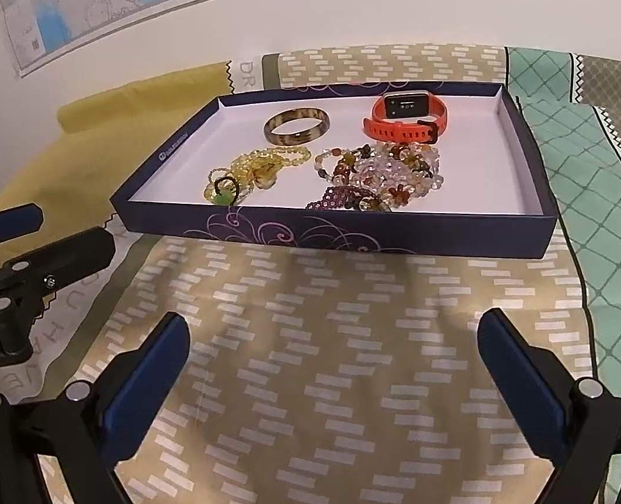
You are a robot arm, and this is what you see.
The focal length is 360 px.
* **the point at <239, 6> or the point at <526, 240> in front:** the point at <526, 240>
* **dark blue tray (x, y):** <330, 235>
